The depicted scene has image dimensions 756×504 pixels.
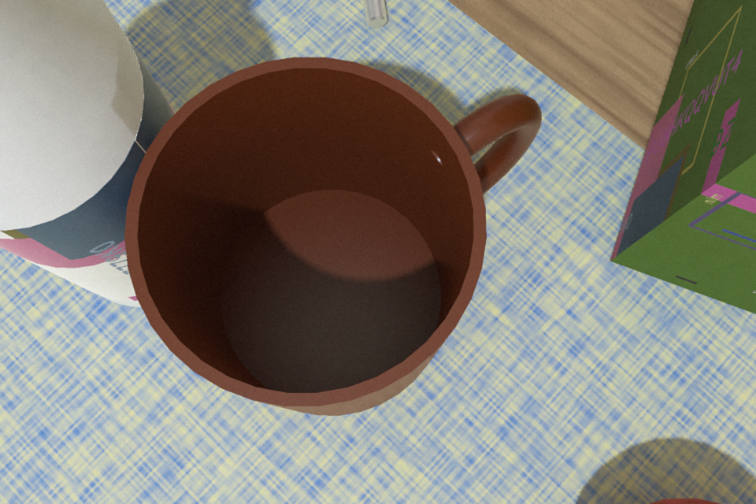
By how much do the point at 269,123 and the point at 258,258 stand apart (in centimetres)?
7.6

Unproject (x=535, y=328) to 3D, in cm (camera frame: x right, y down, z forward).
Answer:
(5.7, 2.8, 28.4)

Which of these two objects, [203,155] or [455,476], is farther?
[455,476]

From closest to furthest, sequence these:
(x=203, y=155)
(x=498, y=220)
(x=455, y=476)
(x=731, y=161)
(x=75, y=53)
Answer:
1. (x=75, y=53)
2. (x=731, y=161)
3. (x=203, y=155)
4. (x=455, y=476)
5. (x=498, y=220)

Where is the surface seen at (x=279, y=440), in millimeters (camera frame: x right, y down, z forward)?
(-34, 66, 275)

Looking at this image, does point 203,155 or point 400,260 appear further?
point 400,260

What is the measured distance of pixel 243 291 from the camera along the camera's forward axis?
0.283 meters

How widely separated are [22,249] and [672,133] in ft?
0.669

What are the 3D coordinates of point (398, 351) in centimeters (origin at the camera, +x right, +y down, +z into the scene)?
(0.7, 3.5, 27.8)

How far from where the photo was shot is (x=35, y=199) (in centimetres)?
16.4

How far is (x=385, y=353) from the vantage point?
0.278 m

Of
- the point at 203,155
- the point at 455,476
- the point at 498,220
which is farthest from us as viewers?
the point at 498,220

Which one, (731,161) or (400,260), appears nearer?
(731,161)

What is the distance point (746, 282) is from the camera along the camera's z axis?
257 mm

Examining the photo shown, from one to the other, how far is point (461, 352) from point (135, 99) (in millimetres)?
152

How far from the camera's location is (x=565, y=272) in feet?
0.947

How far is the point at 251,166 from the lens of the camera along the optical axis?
0.804ft

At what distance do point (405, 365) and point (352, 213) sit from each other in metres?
0.120

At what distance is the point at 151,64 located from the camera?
307mm

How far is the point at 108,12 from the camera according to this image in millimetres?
168

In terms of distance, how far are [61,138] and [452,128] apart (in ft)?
0.289

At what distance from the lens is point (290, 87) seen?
204mm

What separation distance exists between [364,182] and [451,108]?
5.2 centimetres
